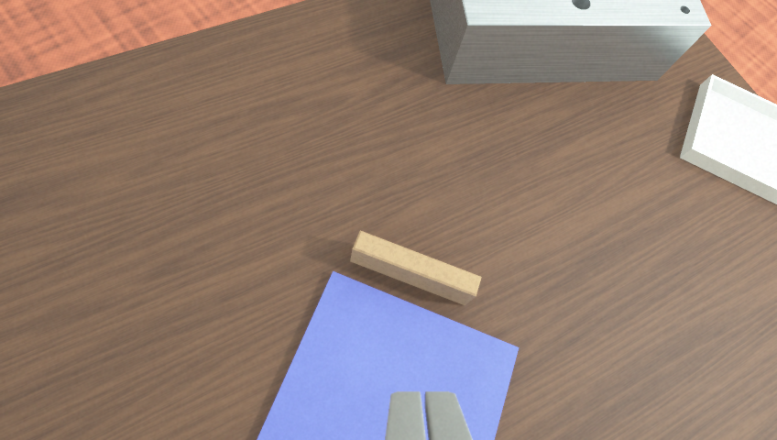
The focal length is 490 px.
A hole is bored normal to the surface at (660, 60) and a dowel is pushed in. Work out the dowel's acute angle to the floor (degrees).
0
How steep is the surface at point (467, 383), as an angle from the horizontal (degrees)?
0
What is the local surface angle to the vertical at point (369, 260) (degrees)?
1
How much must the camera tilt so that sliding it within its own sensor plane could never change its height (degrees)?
23
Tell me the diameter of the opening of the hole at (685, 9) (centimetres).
0.5
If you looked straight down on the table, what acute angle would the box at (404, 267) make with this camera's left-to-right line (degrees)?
20
